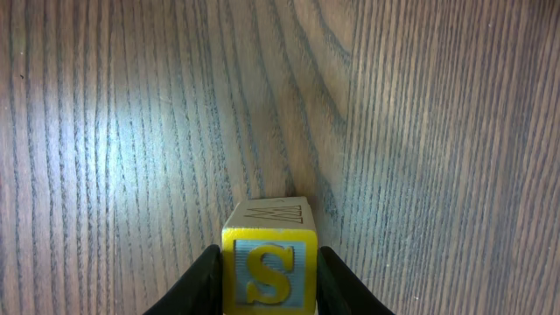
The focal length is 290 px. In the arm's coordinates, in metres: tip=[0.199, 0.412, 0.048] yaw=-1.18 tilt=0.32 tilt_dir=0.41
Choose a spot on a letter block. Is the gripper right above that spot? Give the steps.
Letter block: at (267, 263)
Spot straight below the gripper: (276, 260)
Offset right in the image ≈ -0.003 m
Offset up in the image ≈ 0.004 m
Image right, in the arm's axes = (cos(yaw), sin(yaw)) = (cos(-1.18), sin(-1.18)) = (0.381, -0.925)
Image up, in the arm's axes = (-sin(yaw), cos(yaw)) = (0.925, 0.381)
Move = offset right × image right + offset up × image up = -0.003 × (0.381, -0.925) + 0.004 × (0.925, 0.381) = (0.003, 0.004) m
Goal = tip + move = (0.199, 0.412) + (0.003, 0.004) = (0.202, 0.416) m
Length of the move = √(0.003² + 0.004²) = 0.005 m
Lined up (within 0.02 m)? 0.005 < 0.02, so yes
